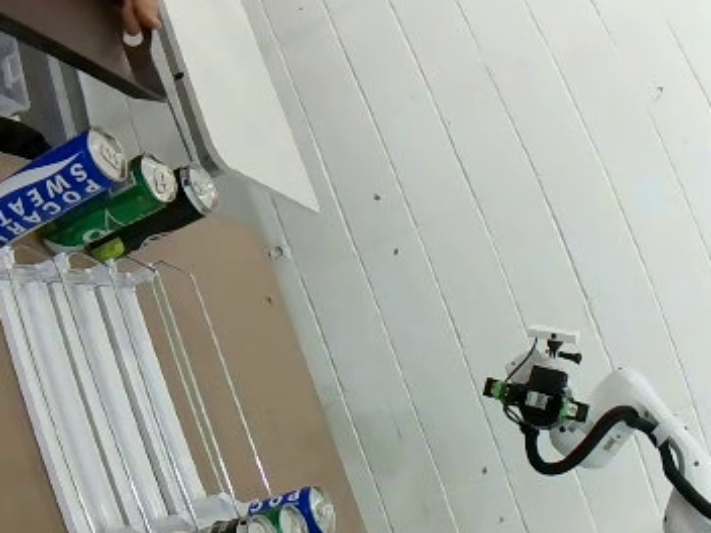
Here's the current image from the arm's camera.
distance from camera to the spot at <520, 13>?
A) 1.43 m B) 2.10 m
B
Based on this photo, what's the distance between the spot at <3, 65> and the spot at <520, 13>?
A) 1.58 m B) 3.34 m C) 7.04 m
A
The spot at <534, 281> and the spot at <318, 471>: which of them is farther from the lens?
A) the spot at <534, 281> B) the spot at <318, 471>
A
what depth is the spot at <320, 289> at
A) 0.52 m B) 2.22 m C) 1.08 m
B
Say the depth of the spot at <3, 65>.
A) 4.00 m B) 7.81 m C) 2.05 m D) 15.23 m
C
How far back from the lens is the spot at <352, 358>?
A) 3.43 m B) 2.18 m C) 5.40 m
B
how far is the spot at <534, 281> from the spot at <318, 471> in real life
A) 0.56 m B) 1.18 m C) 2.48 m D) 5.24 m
B
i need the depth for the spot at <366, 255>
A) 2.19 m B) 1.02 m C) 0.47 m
A
